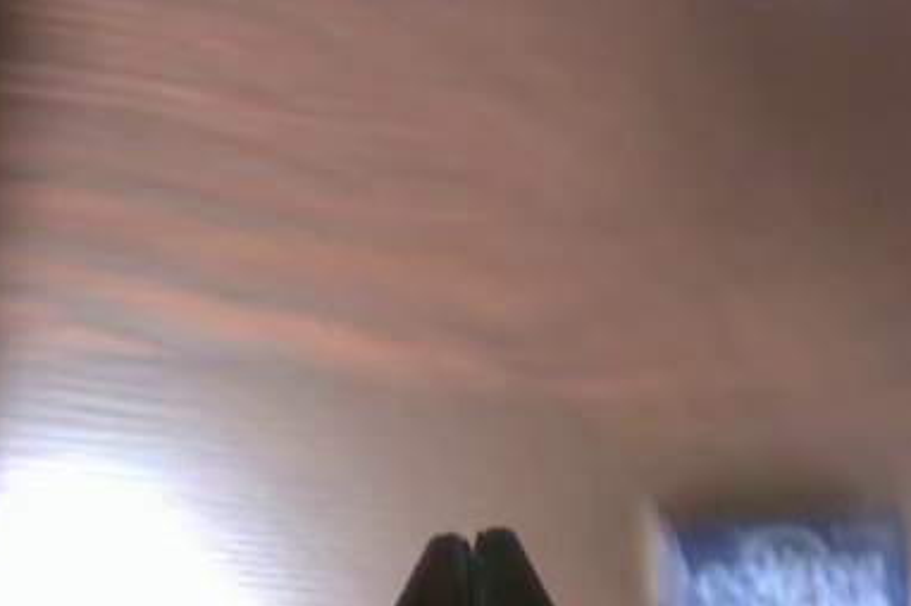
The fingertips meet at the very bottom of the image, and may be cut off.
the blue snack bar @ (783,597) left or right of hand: right
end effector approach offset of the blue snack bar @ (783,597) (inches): 5
